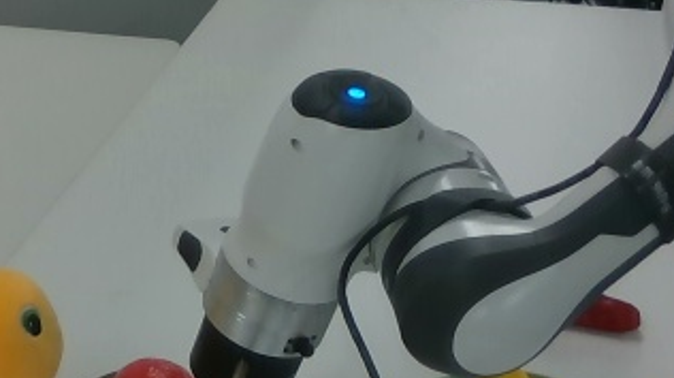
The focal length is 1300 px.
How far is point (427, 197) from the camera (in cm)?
79.6
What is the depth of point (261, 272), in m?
0.819
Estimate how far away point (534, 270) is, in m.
0.742
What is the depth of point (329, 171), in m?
0.766
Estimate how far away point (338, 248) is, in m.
0.799
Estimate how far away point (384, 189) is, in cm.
78.5
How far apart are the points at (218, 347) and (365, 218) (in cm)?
14.0
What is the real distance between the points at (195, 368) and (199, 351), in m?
0.014
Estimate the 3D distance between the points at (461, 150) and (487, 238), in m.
0.085
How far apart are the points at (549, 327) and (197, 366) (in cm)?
24.3
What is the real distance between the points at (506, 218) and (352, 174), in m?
0.095
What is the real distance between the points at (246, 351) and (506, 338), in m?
0.196
